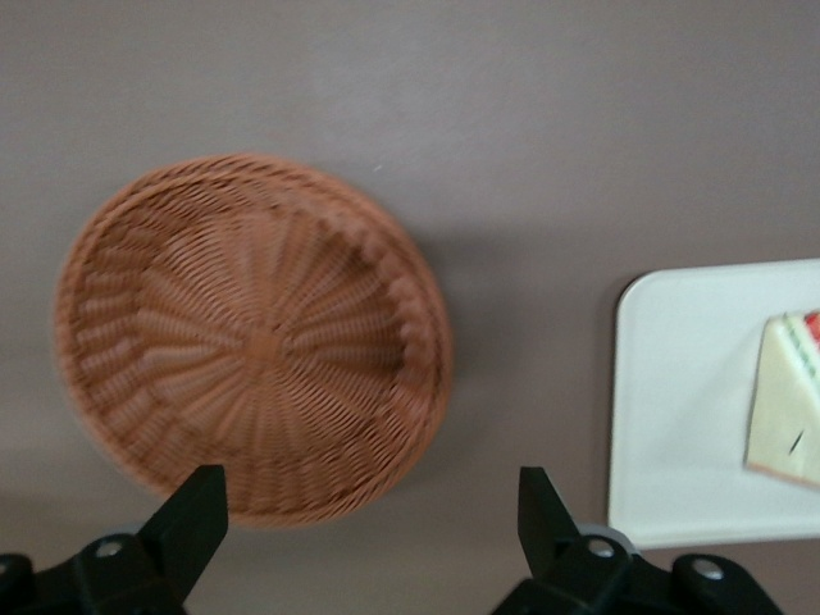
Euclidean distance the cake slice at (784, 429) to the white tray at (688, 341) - 12 cm
